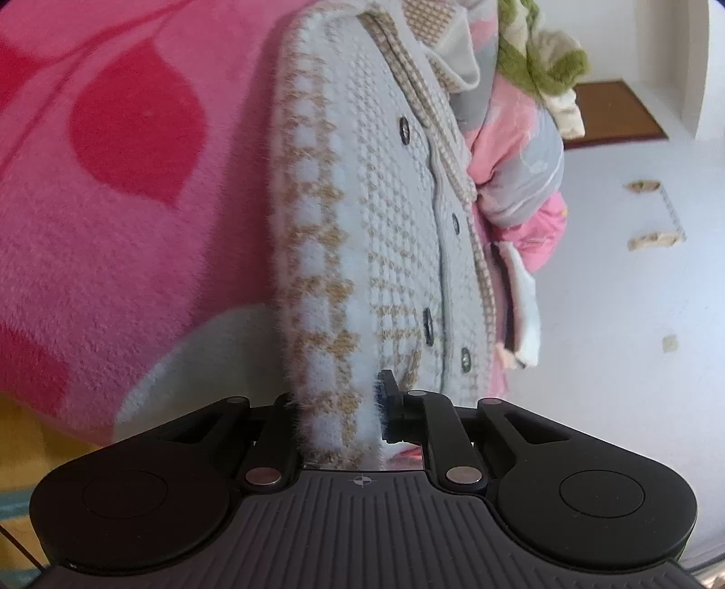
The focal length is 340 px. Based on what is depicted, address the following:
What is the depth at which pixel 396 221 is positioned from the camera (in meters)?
0.20

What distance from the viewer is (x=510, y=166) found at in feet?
2.13

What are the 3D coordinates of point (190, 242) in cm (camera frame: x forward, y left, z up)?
(8.5, 4.8, 1.5)

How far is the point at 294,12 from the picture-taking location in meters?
0.13

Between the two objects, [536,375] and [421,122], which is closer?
[421,122]

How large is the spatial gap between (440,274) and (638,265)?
180.5 centimetres

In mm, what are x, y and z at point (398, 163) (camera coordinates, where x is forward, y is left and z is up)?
(227, -25, 95)

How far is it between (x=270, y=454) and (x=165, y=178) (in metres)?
0.07

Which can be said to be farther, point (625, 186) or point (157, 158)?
point (625, 186)

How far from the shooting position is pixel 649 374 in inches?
46.64

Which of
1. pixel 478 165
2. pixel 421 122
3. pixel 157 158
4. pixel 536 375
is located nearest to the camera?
pixel 157 158

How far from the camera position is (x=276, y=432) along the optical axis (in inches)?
3.08

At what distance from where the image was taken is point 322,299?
0.10 meters

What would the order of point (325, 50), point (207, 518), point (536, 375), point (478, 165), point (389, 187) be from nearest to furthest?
point (207, 518), point (325, 50), point (389, 187), point (478, 165), point (536, 375)

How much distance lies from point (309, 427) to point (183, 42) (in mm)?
124

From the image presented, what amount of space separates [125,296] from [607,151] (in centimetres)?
255.1

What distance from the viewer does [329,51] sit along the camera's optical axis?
13.8 cm

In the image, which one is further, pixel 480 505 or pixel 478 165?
pixel 478 165

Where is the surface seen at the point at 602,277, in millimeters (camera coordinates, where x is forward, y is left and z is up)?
(1470, -1270, 109)

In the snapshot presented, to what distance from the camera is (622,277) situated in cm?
141.3

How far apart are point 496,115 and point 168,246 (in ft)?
2.17

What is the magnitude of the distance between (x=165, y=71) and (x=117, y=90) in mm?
19

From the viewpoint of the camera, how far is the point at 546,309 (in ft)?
5.15
